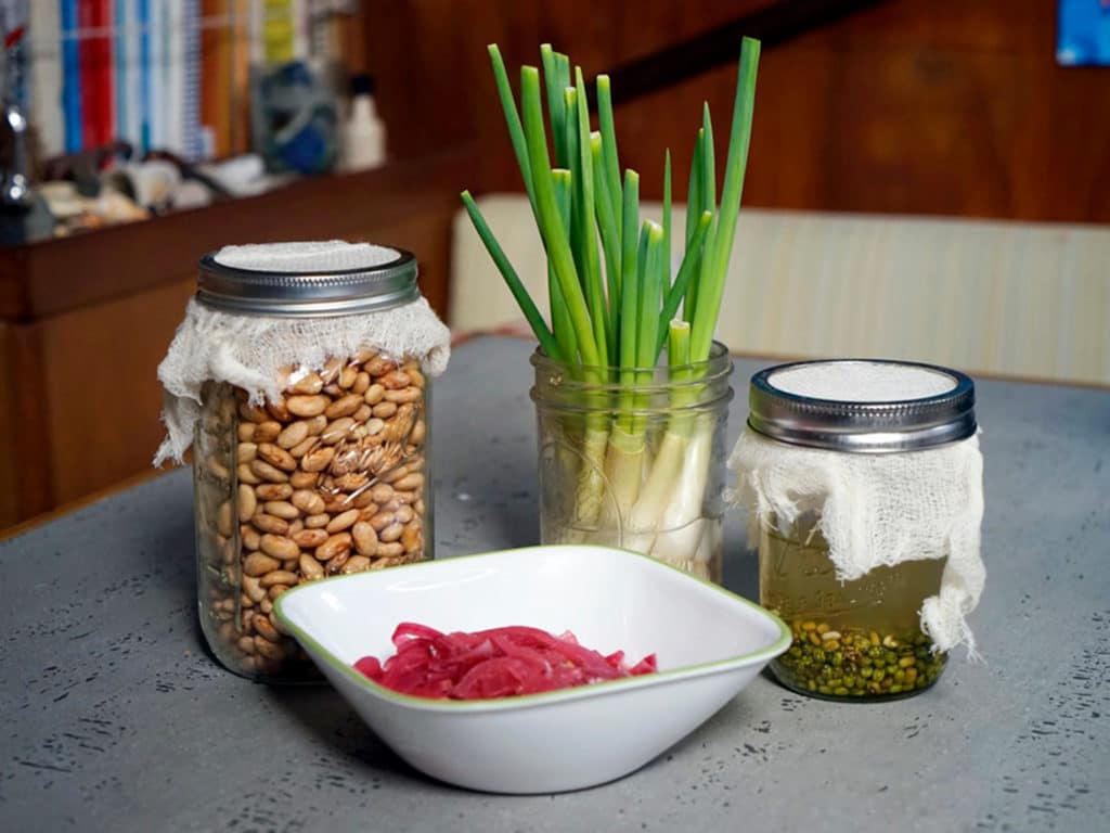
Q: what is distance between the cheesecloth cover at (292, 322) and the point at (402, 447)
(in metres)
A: Roughly 0.075 metres
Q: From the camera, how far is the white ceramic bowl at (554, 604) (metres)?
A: Roughly 0.907 metres
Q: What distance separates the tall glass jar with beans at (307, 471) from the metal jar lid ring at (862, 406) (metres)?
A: Roughly 0.224 metres
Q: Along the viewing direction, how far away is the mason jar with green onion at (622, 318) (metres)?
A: Roughly 0.925 metres
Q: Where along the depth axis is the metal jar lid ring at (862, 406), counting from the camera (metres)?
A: Roughly 0.855 metres
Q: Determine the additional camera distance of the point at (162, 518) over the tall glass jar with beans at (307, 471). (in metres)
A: Roughly 0.231 metres
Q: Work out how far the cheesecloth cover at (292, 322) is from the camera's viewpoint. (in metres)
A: Roughly 0.881 metres
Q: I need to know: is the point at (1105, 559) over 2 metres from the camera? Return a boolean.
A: False
